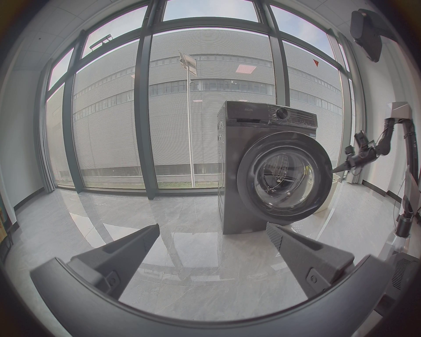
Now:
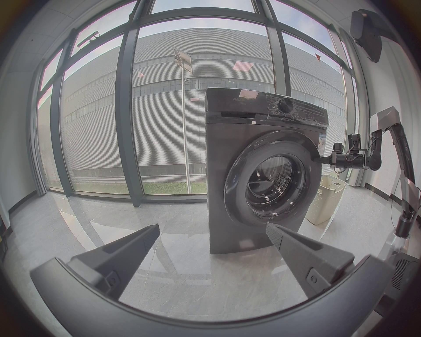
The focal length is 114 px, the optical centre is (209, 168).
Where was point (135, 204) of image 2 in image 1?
[150, 197]
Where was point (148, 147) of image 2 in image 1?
[164, 145]
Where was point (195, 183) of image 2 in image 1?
[205, 177]
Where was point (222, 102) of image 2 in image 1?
[237, 111]
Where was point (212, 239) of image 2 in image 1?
[225, 219]
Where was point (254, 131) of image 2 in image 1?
[259, 133]
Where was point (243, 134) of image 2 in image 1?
[251, 134]
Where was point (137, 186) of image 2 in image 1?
[152, 180]
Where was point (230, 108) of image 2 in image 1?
[242, 116]
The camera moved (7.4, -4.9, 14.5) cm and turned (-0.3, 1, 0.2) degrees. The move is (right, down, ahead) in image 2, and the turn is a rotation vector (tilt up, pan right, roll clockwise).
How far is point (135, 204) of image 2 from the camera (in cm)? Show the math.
In image 1: (150, 197)
Lens distortion: too large to triangulate
Depth by eye ≈ 101.2 cm
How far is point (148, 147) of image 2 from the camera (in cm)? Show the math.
In image 1: (164, 145)
Lens distortion: too large to triangulate
Depth by eye ≈ 99.8 cm
